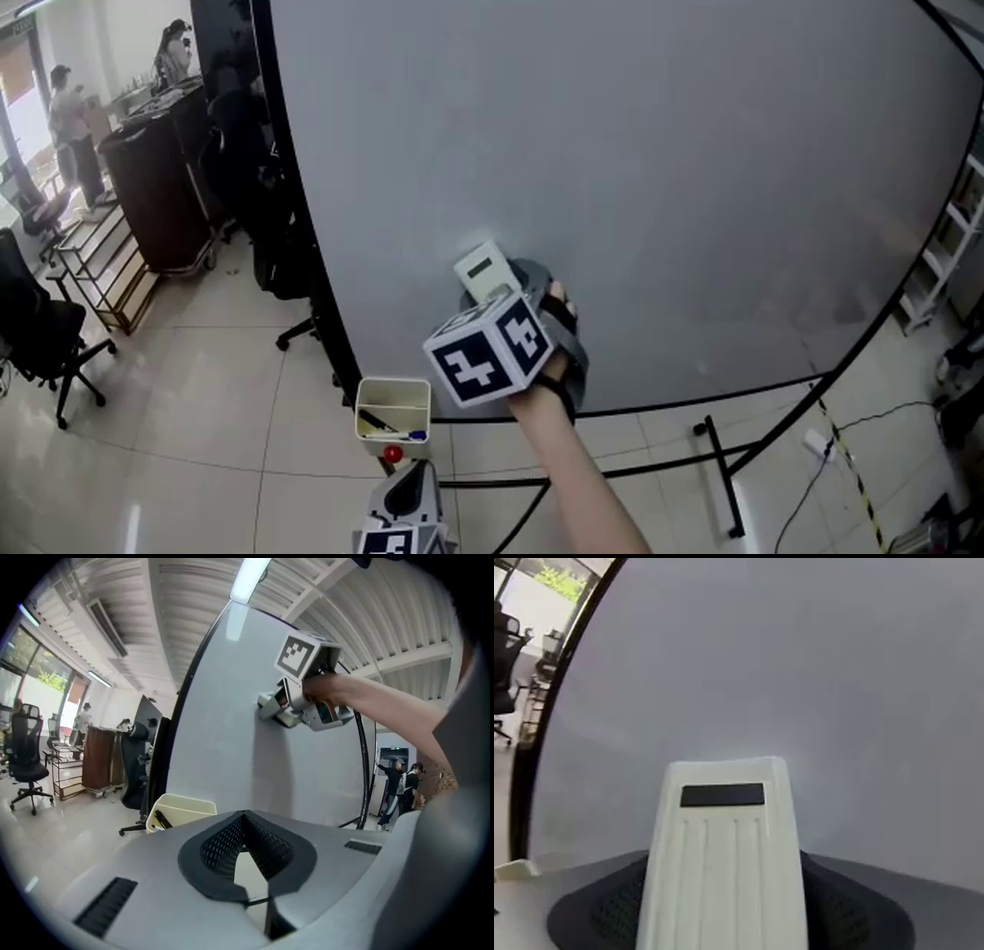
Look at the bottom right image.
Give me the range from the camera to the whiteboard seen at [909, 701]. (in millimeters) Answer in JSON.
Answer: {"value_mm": 80}
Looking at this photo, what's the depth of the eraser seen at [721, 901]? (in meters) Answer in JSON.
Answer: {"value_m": 0.067}
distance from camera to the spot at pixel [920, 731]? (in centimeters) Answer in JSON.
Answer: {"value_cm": 7.8}
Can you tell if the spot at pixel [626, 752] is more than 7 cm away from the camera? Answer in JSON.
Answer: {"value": true}
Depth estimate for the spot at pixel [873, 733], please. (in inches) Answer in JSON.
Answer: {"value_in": 3.3}
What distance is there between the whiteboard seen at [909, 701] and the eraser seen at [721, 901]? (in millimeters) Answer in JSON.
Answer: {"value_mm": 110}
